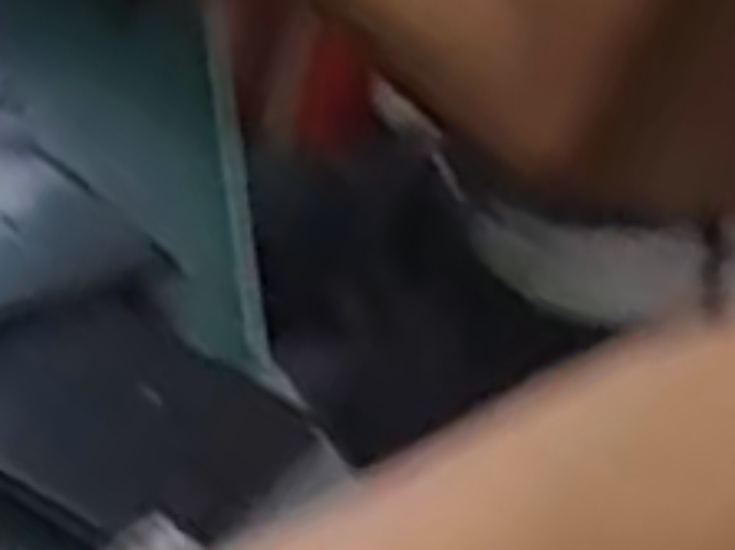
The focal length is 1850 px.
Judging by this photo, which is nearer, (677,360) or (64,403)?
(677,360)

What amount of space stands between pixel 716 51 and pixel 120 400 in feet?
1.09

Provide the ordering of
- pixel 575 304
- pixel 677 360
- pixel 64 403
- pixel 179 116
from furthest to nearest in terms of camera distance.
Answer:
1. pixel 575 304
2. pixel 179 116
3. pixel 64 403
4. pixel 677 360

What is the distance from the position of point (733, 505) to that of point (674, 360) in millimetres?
98

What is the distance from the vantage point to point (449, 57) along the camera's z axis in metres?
0.93

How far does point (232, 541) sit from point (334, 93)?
465mm

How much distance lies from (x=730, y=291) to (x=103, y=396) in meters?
0.49

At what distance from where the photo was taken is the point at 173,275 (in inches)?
27.53

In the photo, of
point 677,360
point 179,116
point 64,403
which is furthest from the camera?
point 179,116

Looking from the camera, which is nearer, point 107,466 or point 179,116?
point 107,466

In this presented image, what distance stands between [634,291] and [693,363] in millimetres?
496

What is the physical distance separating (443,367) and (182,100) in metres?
0.46

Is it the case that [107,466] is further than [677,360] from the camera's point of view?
Yes

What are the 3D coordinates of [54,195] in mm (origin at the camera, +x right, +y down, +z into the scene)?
(-125, -32, 738)

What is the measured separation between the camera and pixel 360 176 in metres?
1.12

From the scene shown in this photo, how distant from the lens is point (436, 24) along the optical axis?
90.0 cm

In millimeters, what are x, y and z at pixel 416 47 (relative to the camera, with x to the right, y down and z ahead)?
(24, -113, 932)

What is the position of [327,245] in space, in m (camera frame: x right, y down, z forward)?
(-0.026, -0.020, 1.235)

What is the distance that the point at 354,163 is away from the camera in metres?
1.12

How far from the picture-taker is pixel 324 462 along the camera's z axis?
0.64 m

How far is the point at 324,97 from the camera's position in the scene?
43.00 inches

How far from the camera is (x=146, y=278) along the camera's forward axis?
0.70 meters

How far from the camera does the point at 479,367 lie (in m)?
1.25
